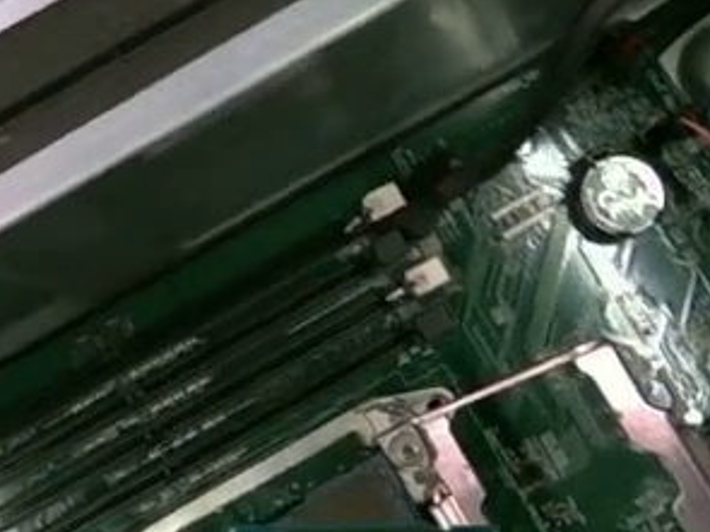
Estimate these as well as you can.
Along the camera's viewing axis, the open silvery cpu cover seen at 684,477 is 19.2 cm out.
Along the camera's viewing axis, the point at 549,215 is 25.1 cm out.
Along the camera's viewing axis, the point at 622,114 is 25.5 cm out.
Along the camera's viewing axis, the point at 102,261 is 20.4 cm out.
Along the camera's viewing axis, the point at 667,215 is 25.3 cm out.
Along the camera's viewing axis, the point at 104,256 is 20.0 cm out.
